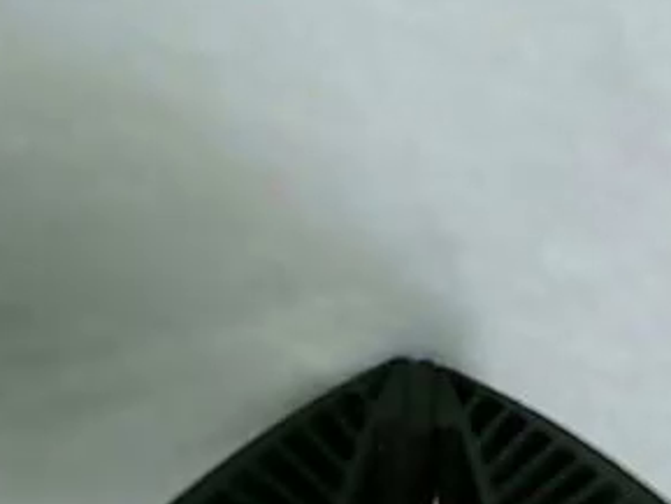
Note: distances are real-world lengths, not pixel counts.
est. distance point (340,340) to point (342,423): 0.02m
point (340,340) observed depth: 0.14m
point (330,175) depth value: 0.13m
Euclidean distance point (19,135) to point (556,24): 0.06m
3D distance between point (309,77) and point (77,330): 0.04m
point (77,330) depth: 0.14m
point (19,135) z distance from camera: 0.13m
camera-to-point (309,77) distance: 0.12m
